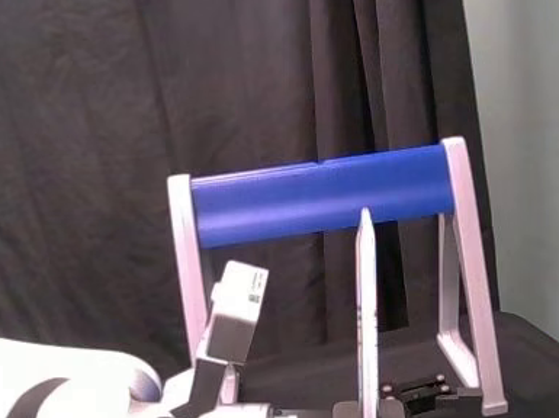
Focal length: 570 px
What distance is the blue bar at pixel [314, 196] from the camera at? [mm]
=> 569 mm
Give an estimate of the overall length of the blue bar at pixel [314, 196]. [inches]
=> 10.1 in
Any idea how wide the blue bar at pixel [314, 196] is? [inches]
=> 2.7 in
